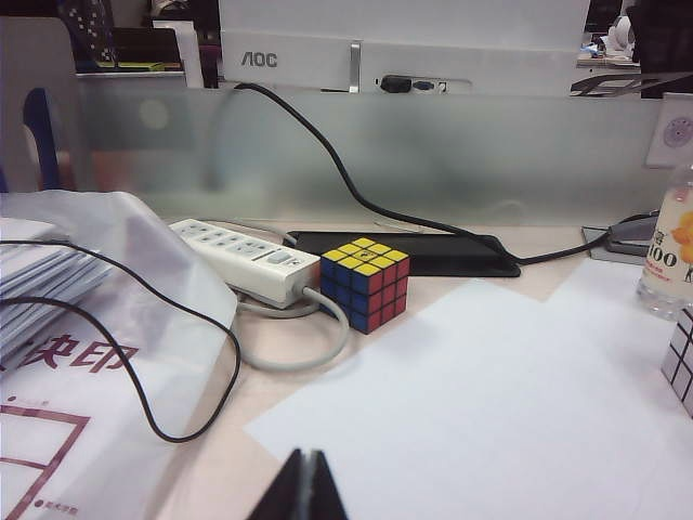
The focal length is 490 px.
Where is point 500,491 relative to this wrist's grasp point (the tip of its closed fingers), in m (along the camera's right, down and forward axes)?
(0.093, 0.096, 0.192)

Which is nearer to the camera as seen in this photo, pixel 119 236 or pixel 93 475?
pixel 93 475

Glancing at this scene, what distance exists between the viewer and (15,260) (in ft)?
1.127

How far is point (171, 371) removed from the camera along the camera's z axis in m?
0.334

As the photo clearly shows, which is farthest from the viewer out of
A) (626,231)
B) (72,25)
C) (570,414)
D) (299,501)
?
(72,25)

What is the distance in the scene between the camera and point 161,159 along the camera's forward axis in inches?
24.21

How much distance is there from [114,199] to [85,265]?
0.098 meters

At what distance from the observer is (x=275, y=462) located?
0.301 metres

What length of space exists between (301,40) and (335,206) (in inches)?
11.20

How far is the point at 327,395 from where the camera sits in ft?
1.162

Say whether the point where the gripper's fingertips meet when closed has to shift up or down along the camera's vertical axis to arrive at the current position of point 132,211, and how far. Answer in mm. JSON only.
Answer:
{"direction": "up", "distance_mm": 83}

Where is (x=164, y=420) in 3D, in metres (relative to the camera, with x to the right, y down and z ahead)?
(-0.118, 0.098, 0.304)

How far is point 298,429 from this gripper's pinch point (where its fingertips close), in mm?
244

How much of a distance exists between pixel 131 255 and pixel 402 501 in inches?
12.04

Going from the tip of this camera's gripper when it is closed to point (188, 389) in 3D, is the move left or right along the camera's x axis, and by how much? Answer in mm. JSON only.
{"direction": "left", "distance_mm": 100}

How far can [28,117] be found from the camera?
0.511 meters

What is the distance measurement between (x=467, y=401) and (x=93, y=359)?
0.857 ft

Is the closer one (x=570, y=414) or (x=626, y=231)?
(x=570, y=414)

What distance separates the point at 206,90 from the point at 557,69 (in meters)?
0.474

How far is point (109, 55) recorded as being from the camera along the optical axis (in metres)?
0.688

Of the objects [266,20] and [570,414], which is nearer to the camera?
[570,414]

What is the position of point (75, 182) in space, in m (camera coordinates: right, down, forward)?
(-0.330, -0.093, 0.581)

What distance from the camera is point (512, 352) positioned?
1.328 feet

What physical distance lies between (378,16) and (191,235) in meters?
0.428

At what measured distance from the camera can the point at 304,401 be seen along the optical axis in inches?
13.74

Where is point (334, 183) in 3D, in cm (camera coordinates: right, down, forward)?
(-2.8, -10.1, 63.5)

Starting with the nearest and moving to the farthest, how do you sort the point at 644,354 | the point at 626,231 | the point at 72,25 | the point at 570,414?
the point at 570,414 → the point at 644,354 → the point at 626,231 → the point at 72,25
